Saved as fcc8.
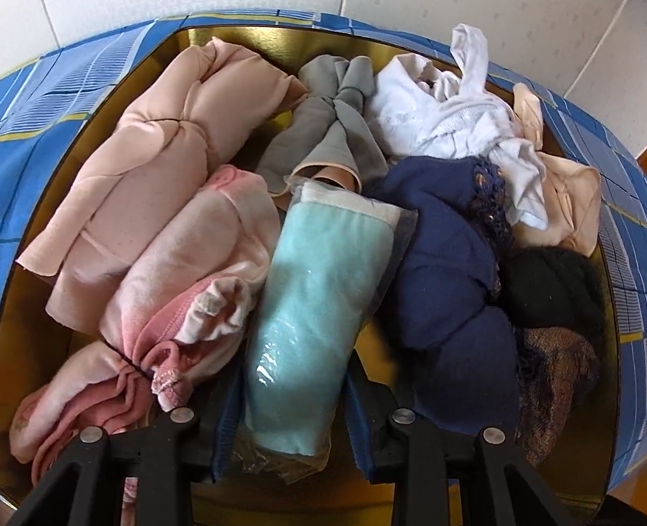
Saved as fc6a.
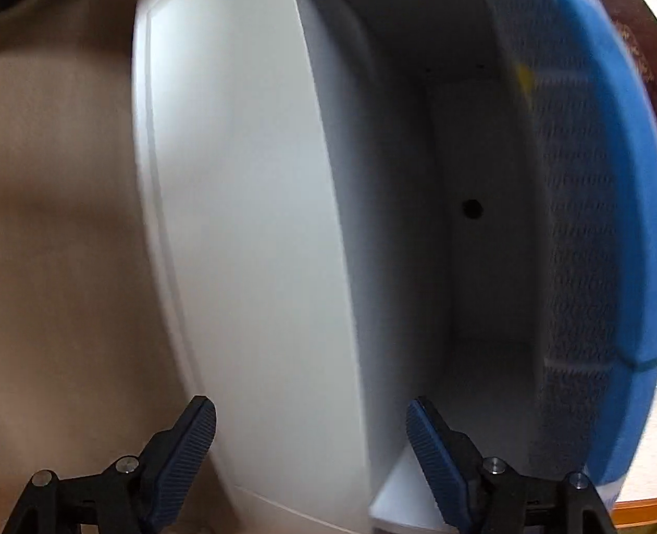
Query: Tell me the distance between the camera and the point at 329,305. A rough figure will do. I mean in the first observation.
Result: Roughly 0.09 m from the viewpoint.
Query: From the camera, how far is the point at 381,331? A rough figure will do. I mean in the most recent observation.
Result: I'd estimate 0.19 m.
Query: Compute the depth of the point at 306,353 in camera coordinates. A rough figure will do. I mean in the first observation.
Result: It's about 0.09 m away.
